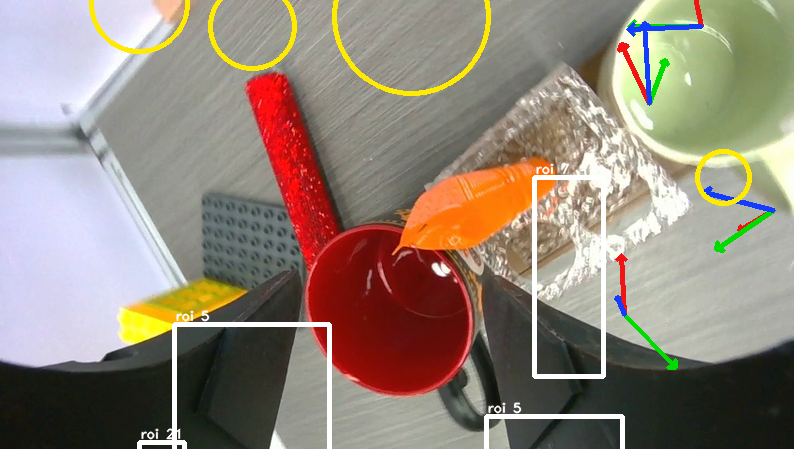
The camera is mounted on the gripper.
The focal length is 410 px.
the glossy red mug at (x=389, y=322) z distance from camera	12.3 inches.
